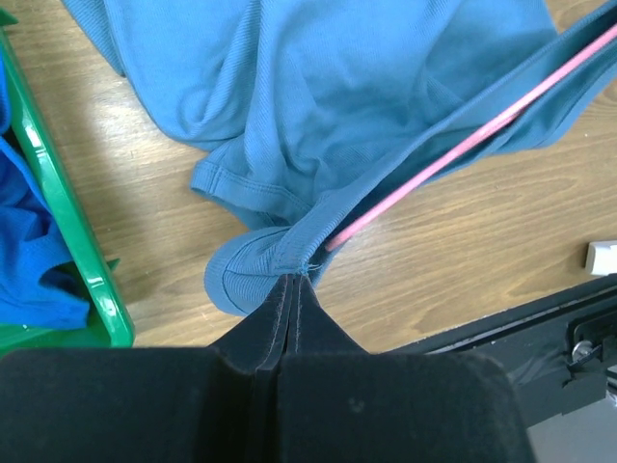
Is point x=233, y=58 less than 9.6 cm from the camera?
No.

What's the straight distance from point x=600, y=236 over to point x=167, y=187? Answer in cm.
Around 42.7 cm.

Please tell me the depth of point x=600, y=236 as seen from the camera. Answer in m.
Around 0.393 m.

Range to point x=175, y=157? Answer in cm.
Around 26.1 cm.

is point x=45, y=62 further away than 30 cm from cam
No.

